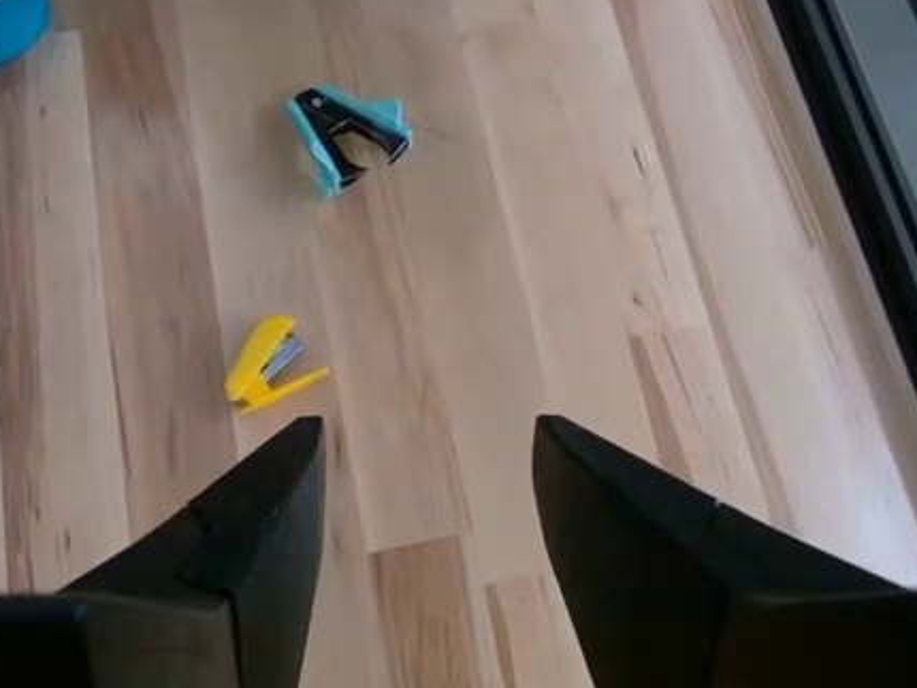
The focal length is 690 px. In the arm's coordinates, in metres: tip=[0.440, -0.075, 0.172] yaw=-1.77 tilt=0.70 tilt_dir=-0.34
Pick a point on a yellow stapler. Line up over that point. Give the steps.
Yellow stapler: pixel (271, 348)
Going straight down, the gripper lands at: (350, 514)
Error right in the image ≈ -0.033 m
Error up in the image ≈ 0.062 m
Image right, in the arm's axes = (cos(yaw), sin(yaw)) = (cos(-1.77), sin(-1.77)) = (-0.198, -0.980)
Image up, in the arm's axes = (-sin(yaw), cos(yaw)) = (0.980, -0.198)
Move = error right × image right + error up × image up = -0.033 × (-0.198, -0.980) + 0.062 × (0.980, -0.198) = (0.067, 0.020) m
Goal = tip + move = (0.440, -0.075) + (0.067, 0.020) = (0.507, -0.055) m
Distance to move = √(0.067² + 0.020²) = 0.070 m
Lined up before the move (within 0.02 m)? 0.070 ≥ 0.02, so no
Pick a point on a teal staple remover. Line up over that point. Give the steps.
Teal staple remover: pixel (329, 113)
Going straight down, the gripper lands at: (350, 514)
Error right in the image ≈ -0.013 m
Error up in the image ≈ 0.171 m
Image right, in the arm's axes = (cos(yaw), sin(yaw)) = (cos(-1.77), sin(-1.77)) = (-0.198, -0.980)
Image up, in the arm's axes = (-sin(yaw), cos(yaw)) = (0.980, -0.198)
Move = error right × image right + error up × image up = -0.013 × (-0.198, -0.980) + 0.171 × (0.980, -0.198) = (0.170, -0.021) m
Goal = tip + move = (0.440, -0.075) + (0.170, -0.021) = (0.610, -0.096) m
Distance to move = √(0.170² + (-0.021)²) = 0.171 m
Lined up before the move (within 0.02 m)? 0.171 ≥ 0.02, so no
